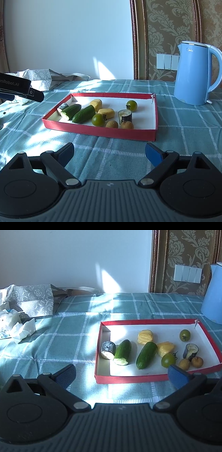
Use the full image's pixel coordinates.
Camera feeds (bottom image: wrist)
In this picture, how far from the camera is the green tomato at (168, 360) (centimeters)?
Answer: 29.5 cm
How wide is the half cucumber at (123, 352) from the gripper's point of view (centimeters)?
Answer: 3.2 cm
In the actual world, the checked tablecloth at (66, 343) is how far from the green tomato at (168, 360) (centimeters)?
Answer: 27.2 cm
